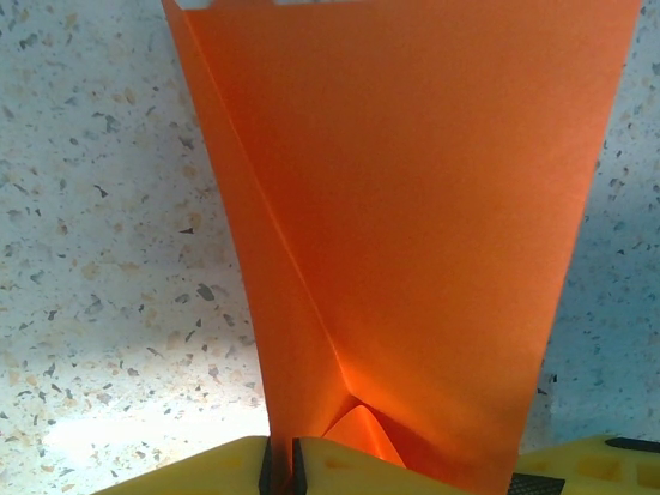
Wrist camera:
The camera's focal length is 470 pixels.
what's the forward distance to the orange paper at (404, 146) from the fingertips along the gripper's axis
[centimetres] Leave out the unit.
5.3
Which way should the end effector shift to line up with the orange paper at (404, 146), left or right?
right
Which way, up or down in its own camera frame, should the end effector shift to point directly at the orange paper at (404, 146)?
up
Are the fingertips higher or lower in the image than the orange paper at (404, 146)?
lower
